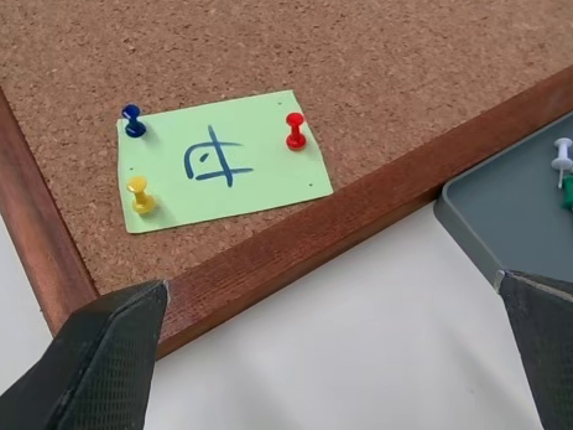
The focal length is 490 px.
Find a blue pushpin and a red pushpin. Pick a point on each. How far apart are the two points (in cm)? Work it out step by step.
Blue pushpin: at (131, 120), depth ≈ 18.4 cm
Red pushpin: at (295, 129), depth ≈ 18.3 cm
Gap across the image ≈ 6.2 cm
Depth gap = 18.4 - 18.3 = 0.1 cm
Distance = sqrt(gap across the image^2 + depth gap^2) = sqrt(6.2^2 + 0.1^2) = 6.2 cm
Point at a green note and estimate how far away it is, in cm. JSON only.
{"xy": [223, 160], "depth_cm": 18.7}
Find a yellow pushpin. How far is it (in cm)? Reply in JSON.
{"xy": [142, 195], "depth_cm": 16.5}
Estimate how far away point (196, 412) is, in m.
0.156
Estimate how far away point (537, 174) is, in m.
0.199
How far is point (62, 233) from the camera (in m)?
0.170
